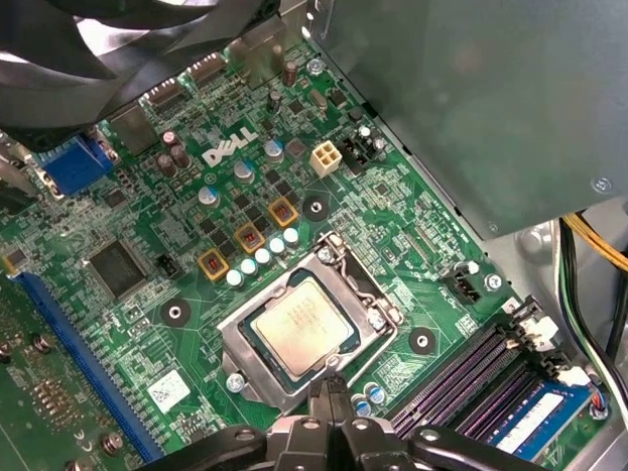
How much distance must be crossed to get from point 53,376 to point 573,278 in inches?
8.17

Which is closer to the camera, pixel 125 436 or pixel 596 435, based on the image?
pixel 125 436

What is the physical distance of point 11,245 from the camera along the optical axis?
162 mm

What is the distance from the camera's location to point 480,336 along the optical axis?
0.572 feet

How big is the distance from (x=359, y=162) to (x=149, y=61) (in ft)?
0.306

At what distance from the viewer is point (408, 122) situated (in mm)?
187

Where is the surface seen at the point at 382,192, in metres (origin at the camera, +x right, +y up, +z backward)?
(0.032, 0.020, -0.187)

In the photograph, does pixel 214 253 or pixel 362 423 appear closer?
pixel 362 423

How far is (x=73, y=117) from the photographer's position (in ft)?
0.387

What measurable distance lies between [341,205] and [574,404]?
0.396ft

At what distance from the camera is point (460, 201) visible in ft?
0.634

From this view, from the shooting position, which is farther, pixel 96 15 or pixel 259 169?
pixel 259 169

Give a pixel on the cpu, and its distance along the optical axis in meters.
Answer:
[304,324], 0.165 meters

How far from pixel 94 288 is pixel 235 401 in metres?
0.075

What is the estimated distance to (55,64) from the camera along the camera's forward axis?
11.1 centimetres

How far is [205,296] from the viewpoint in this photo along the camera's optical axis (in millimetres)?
168

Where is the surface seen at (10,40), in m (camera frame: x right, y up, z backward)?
(-0.077, 0.050, -0.100)

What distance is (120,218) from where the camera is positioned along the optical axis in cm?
17.0

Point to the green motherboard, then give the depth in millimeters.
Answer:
(140,295), 165 millimeters
